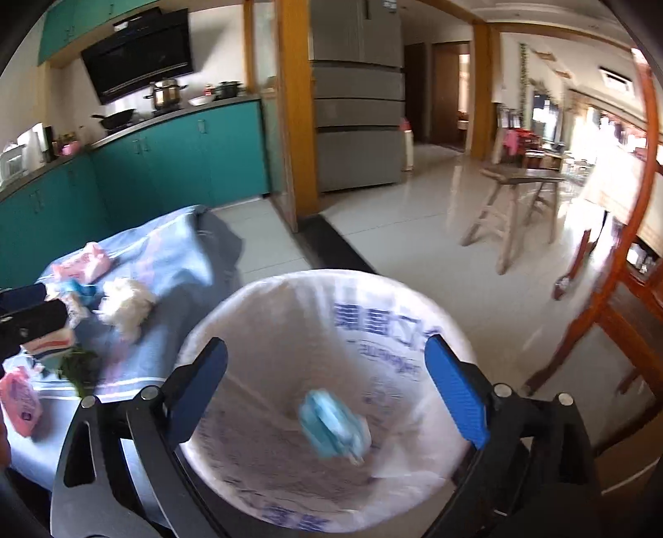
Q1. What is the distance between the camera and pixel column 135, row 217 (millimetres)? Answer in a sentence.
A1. Pixel column 135, row 217 lies at roughly 1438 millimetres from the camera.

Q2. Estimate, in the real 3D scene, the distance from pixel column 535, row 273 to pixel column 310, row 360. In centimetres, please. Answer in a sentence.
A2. The estimated distance from pixel column 310, row 360 to pixel column 535, row 273 is 129.6 centimetres.

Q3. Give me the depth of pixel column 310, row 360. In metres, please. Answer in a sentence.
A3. Pixel column 310, row 360 sits 0.366 metres from the camera.

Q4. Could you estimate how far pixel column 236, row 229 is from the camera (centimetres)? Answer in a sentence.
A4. From the lens, pixel column 236, row 229 is about 147.2 centimetres away.

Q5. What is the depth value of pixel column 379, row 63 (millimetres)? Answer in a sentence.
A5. In this image, the depth of pixel column 379, row 63 is roughly 1362 millimetres.

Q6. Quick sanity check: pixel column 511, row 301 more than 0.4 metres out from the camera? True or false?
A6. True.

